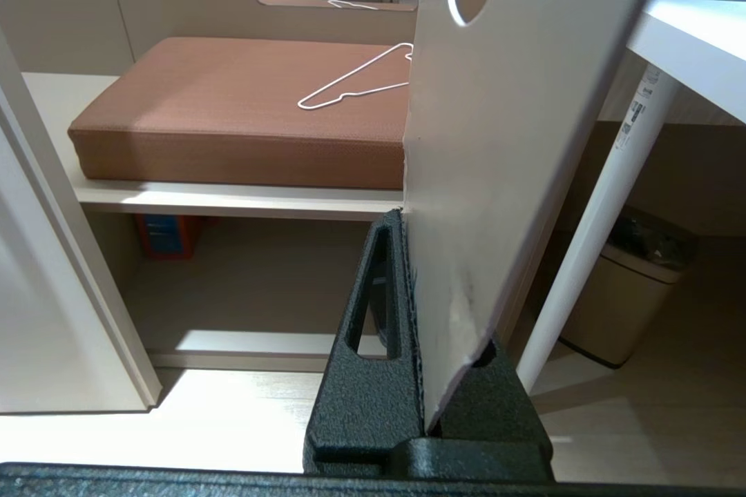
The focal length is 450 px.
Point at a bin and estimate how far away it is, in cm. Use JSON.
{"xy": [647, 254], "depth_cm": 80.3}
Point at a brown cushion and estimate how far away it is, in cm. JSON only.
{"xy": [196, 119], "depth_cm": 64.7}
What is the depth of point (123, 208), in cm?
65.5
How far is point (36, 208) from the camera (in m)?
0.541
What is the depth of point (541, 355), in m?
0.717
